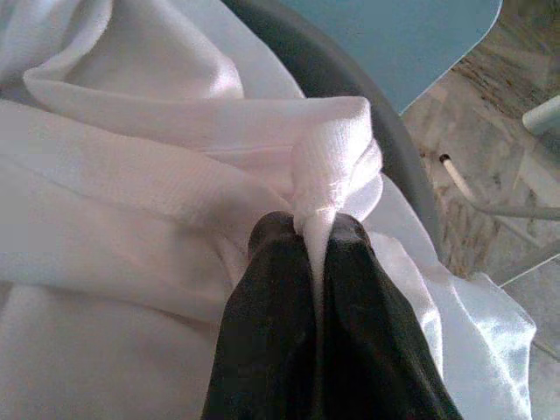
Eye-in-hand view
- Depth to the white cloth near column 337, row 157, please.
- 3.3 inches
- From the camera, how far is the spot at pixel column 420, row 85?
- 10.1 inches
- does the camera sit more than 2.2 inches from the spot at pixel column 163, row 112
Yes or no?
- Yes
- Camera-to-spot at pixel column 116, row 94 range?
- 4.0 inches
